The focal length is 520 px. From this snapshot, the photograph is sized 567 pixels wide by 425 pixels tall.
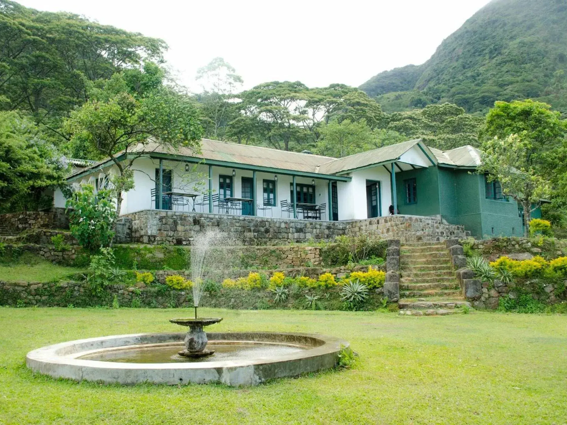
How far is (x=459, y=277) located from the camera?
1466 centimetres

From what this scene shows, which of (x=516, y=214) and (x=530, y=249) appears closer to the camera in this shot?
(x=530, y=249)

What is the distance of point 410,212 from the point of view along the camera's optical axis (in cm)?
2636

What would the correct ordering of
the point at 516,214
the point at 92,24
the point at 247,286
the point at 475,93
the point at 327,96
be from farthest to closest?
the point at 475,93
the point at 327,96
the point at 92,24
the point at 516,214
the point at 247,286

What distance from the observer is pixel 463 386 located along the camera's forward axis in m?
5.62

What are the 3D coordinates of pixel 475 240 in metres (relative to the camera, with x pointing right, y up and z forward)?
(6.56, -0.96, 17.82)

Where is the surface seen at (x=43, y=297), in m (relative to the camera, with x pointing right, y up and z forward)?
(-6.62, -2.34, 14.39)

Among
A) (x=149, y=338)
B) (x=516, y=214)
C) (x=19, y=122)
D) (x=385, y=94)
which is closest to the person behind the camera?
(x=149, y=338)

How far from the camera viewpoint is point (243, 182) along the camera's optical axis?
25.2 meters

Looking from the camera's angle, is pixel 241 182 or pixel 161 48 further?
pixel 161 48

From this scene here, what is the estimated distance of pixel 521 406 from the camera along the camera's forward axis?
494cm

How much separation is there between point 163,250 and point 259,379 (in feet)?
43.2

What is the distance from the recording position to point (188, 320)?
714cm

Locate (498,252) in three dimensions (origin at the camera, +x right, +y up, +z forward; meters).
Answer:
(6.77, -1.27, 16.41)

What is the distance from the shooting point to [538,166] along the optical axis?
2860 centimetres

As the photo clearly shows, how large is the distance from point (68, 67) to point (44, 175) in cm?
2178

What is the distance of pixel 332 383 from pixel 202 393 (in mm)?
1466

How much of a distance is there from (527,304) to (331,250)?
21.4 feet

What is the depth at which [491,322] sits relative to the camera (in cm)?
1149

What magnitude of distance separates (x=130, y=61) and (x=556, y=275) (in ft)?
121

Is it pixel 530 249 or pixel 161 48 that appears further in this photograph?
pixel 161 48

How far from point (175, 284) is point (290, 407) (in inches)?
447

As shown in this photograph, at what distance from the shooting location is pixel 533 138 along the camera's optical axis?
28.0m
